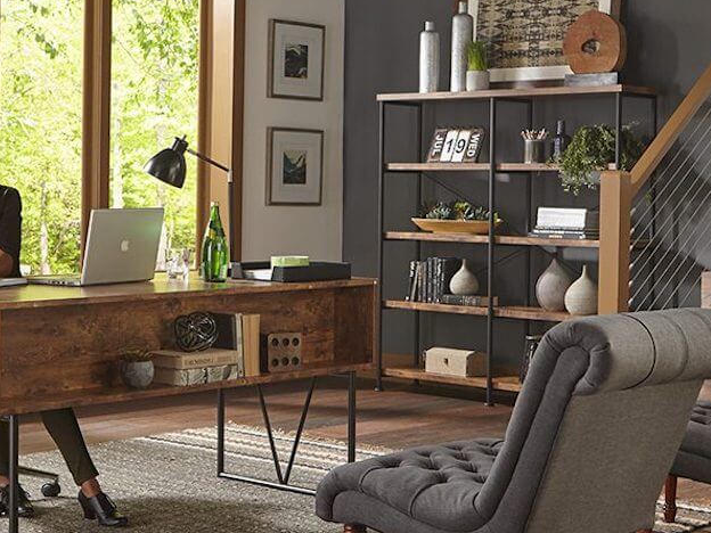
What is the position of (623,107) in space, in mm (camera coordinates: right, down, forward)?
(1432, -850, 7884)

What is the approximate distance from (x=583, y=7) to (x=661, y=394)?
15.0 feet

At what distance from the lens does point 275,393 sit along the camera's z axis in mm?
8378

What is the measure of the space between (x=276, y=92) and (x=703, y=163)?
2594 mm

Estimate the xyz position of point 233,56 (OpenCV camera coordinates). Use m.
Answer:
(-0.71, -1.23, 8.48)

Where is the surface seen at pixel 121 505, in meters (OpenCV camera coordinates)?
(-0.86, 0.87, 5.31)

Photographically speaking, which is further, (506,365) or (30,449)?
(506,365)

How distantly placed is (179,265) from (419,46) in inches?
155

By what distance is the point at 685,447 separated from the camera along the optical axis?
472 cm

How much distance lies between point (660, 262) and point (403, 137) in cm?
191

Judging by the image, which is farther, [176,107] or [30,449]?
[176,107]

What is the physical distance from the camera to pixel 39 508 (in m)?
5.22

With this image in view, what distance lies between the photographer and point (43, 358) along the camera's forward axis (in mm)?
4399

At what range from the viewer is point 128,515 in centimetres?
515

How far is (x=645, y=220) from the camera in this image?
7.73 m

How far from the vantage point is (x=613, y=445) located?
3721 millimetres

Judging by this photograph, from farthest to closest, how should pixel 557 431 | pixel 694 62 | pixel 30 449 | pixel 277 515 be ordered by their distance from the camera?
pixel 694 62 → pixel 30 449 → pixel 277 515 → pixel 557 431

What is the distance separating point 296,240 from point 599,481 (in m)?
5.36

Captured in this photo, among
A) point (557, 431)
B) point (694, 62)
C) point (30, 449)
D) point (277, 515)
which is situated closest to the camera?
point (557, 431)

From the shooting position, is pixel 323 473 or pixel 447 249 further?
pixel 447 249

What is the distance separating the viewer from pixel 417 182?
8773 millimetres

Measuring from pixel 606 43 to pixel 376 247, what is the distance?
2.12 meters

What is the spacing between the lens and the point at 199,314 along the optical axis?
16.0 ft
